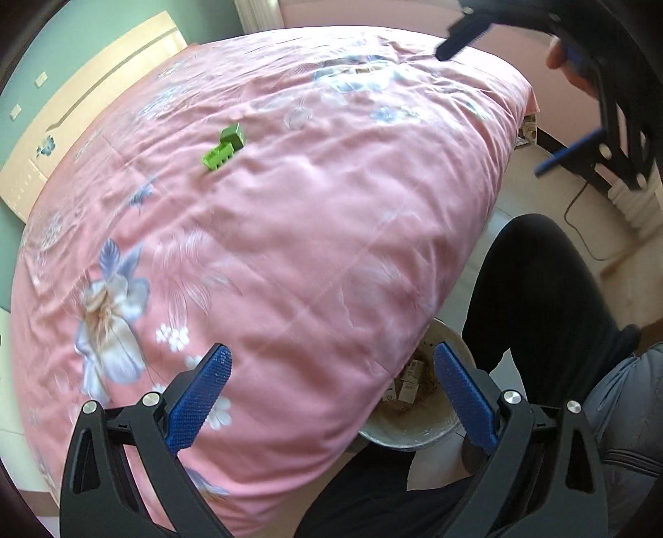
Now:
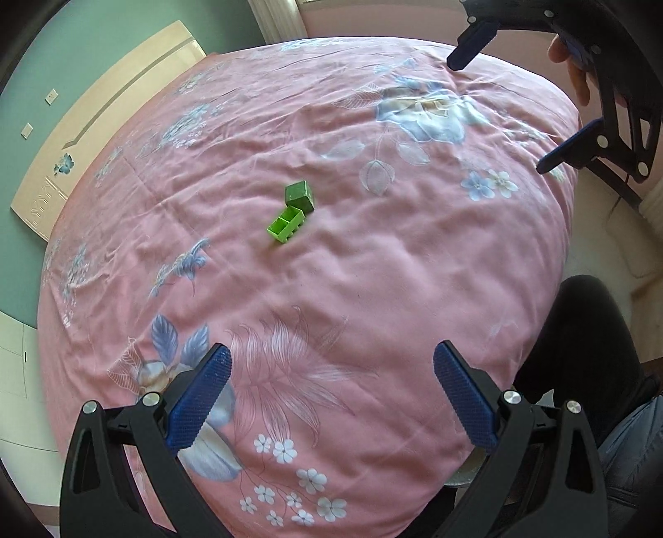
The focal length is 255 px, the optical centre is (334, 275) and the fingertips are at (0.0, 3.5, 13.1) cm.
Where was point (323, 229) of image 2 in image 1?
[245, 157]
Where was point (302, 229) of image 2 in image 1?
[231, 159]
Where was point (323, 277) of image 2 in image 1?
[237, 187]
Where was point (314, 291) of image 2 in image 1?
[227, 198]
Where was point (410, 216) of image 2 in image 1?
[320, 141]
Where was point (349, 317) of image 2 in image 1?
[249, 212]
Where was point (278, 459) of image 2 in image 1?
[172, 347]
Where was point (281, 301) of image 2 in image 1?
[201, 210]
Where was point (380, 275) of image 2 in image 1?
[283, 179]
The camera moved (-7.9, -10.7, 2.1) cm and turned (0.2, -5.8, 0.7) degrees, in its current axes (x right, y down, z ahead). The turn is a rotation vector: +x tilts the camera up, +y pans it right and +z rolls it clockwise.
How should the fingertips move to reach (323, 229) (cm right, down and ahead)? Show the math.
Same point in image 1: (245, 157)
Lens distortion: too large to triangulate
Estimated depth ≈ 30.0 cm
Right of the camera = (x − centre x) × depth / focal length = (323 − 334) × 30.0 / 255 = -1.3 cm
Down from the camera = (y − centre y) × depth / focal length = (229 − 275) × 30.0 / 255 = -5.4 cm
From the fingertips = (right, down, depth) − fingertips = (-1.3, -5.4, 30.0) − (0.0, 3.5, 13.1) = (-1.3, -8.9, 16.9) cm
Would closing now pinch that exact spot? no
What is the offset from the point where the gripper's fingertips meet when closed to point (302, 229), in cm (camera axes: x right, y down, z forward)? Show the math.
Same point in image 1: (231, 159)
Lens distortion: too large to triangulate
Estimated depth ≈ 30.9 cm
Right of the camera = (x − centre x) × depth / focal length = (302 − 334) × 30.9 / 255 = -3.9 cm
Down from the camera = (y − centre y) × depth / focal length = (229 − 275) × 30.9 / 255 = -5.6 cm
From the fingertips = (right, down, depth) − fingertips = (-3.9, -5.6, 30.9) − (0.0, 3.5, 13.1) = (-3.9, -9.1, 17.8) cm
Would closing now pinch that exact spot? no
